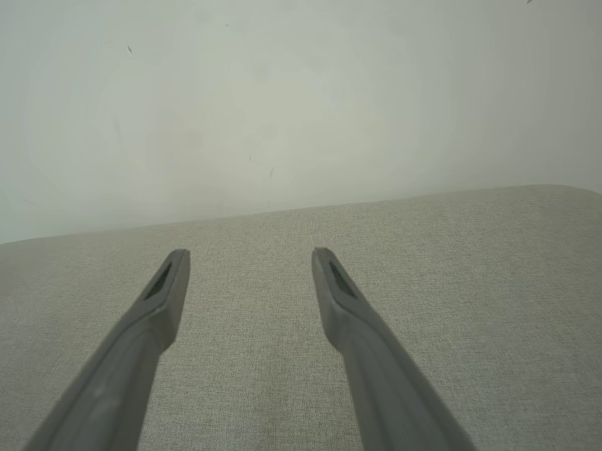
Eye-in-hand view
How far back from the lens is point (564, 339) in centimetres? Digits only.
23.6
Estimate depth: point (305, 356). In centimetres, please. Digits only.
23.8
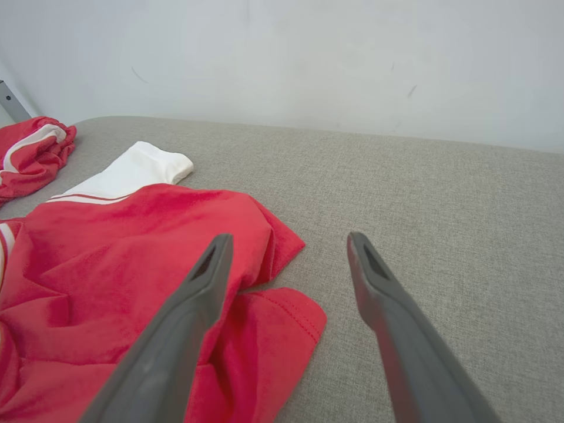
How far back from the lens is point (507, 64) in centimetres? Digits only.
35.0
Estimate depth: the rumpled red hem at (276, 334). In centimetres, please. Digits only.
15.2
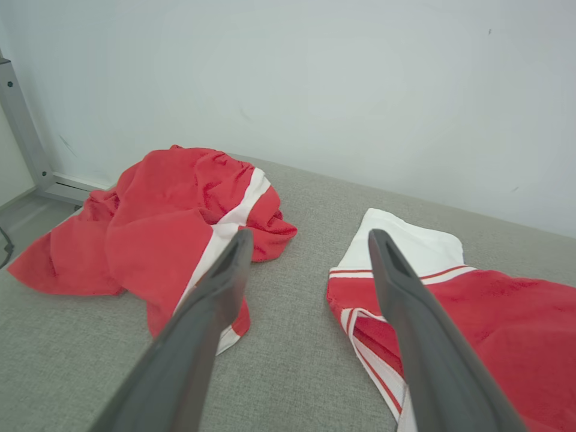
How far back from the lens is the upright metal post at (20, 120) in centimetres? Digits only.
61.7
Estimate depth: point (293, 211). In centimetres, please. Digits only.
34.0
